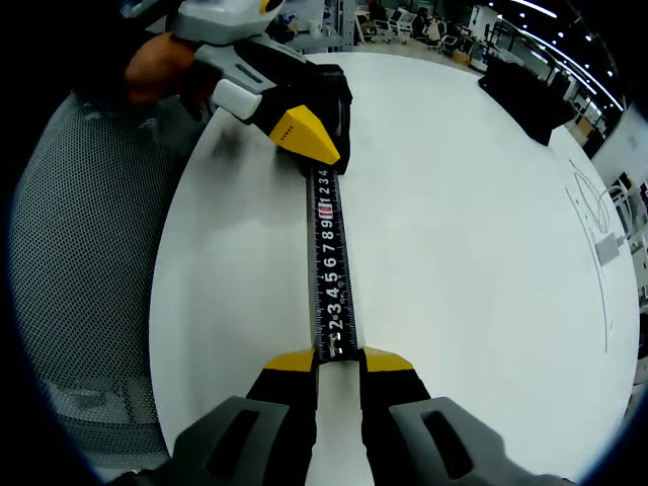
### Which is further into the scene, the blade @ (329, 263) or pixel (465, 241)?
pixel (465, 241)

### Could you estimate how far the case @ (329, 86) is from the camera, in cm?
12.0

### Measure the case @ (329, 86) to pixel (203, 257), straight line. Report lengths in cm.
16.3

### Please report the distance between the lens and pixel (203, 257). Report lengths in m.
0.153

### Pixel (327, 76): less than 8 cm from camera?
no

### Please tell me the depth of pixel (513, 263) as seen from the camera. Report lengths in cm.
14.6

